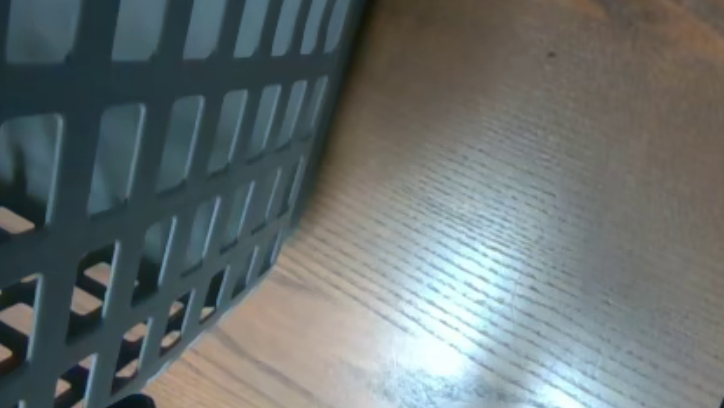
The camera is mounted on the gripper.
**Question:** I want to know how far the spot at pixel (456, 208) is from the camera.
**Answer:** 280mm

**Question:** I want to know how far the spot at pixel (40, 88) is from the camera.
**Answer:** 107mm

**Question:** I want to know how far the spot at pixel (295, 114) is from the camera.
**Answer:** 226mm

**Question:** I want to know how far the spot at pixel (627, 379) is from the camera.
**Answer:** 264mm

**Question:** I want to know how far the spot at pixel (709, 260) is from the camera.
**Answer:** 238mm

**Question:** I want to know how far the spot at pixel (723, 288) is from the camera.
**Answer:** 237mm

